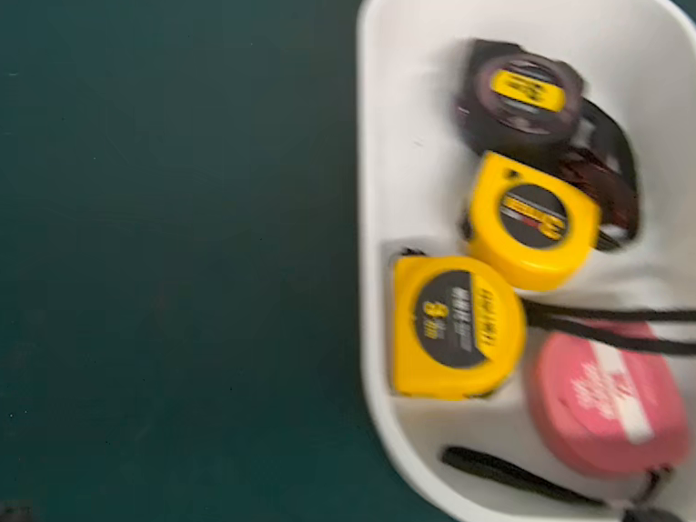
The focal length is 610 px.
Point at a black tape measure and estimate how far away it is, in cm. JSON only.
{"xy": [523, 111], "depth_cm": 30.4}
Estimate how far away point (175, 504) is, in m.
0.239
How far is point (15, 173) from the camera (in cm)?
31.1
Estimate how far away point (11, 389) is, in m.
0.259
